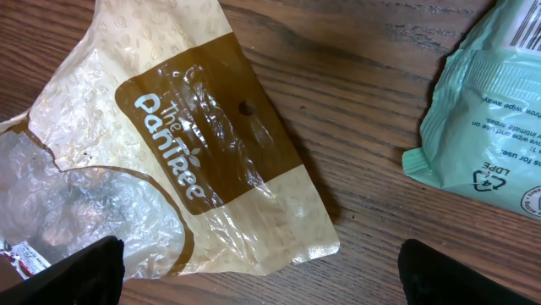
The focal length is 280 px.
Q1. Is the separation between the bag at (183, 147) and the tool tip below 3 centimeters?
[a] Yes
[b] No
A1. [b]

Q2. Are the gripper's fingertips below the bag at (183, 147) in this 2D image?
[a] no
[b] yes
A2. [b]

